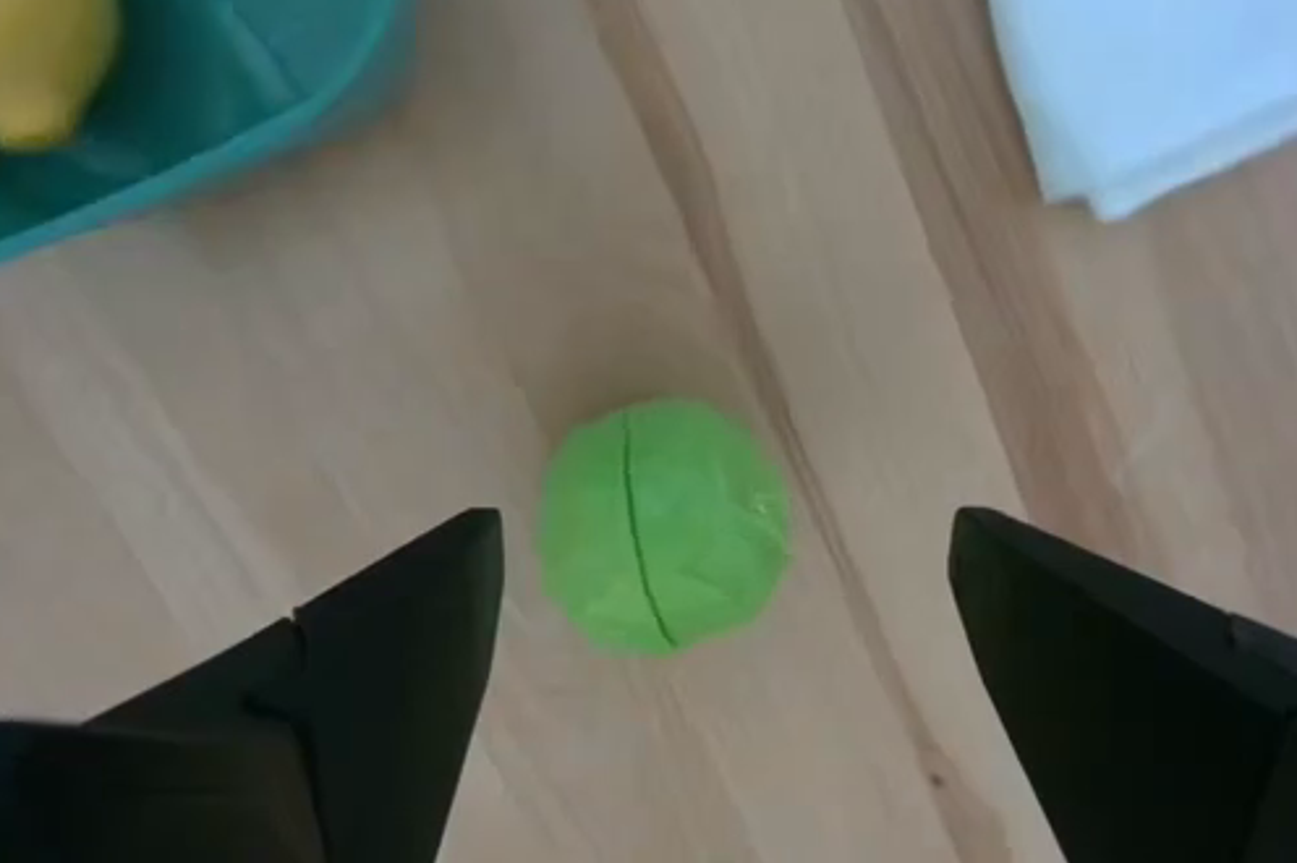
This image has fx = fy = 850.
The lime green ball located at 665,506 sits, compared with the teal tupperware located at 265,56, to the right in the photo.
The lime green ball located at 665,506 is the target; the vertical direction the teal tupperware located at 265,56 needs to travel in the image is down.
